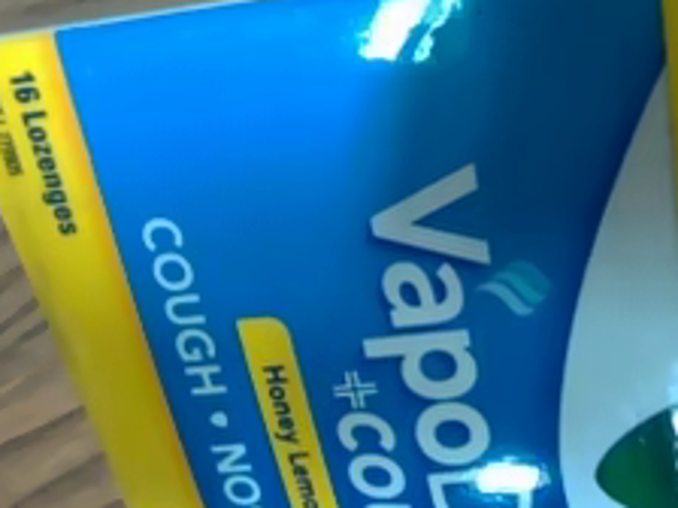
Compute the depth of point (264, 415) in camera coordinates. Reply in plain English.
Seen from the camera, point (264, 415) lies at a depth of 4.3 inches.
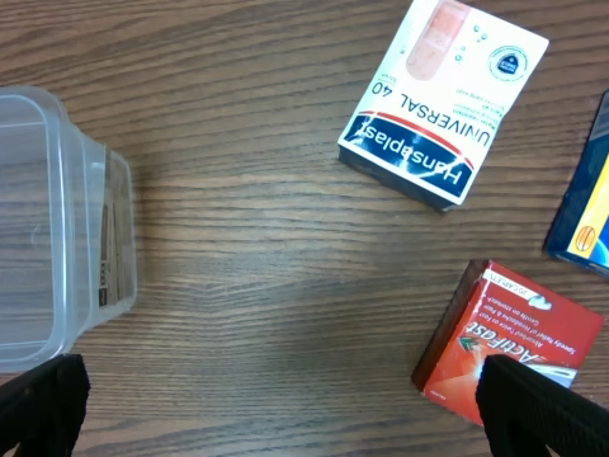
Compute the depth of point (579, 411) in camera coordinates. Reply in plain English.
Seen from the camera, point (579, 411) lies at a depth of 2.7 inches.
